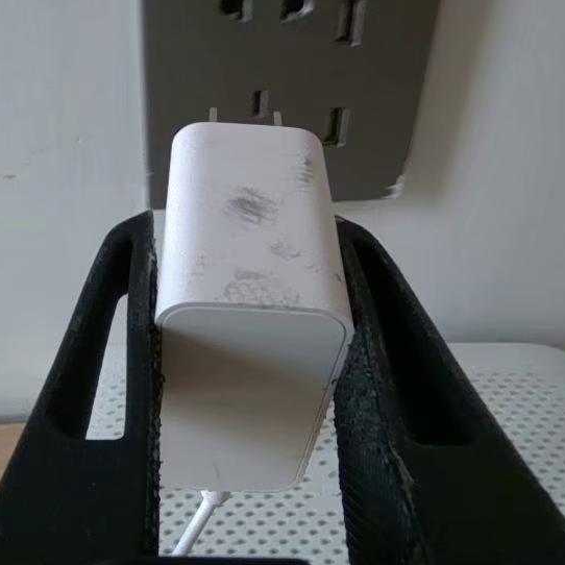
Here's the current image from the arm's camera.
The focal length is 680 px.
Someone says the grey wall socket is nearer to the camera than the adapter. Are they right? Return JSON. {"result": "no"}
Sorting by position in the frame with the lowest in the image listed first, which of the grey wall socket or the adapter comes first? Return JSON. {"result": "the adapter"}
